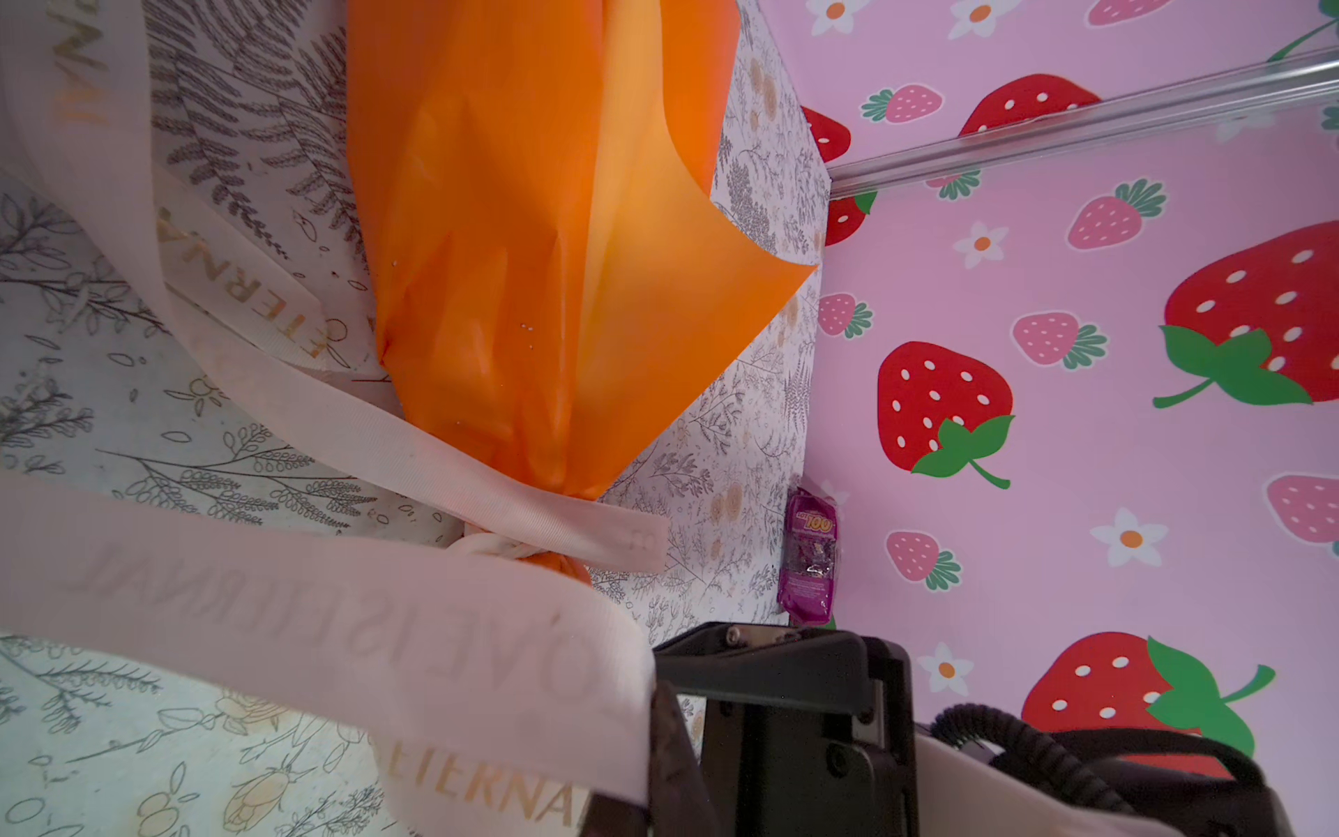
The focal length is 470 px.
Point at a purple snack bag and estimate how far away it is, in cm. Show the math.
Location: (811, 515)
Endpoints: (784, 555), (836, 561)
Apparent size = √((836 - 784)² + (561 - 555)²) = 52 px
True size ≈ 6.7 cm
Distance = focal length · true size / apparent size = 470 · 6.7 / 52 = 60.6 cm
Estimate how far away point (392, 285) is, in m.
0.171
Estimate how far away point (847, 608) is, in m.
0.710
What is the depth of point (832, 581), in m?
0.611
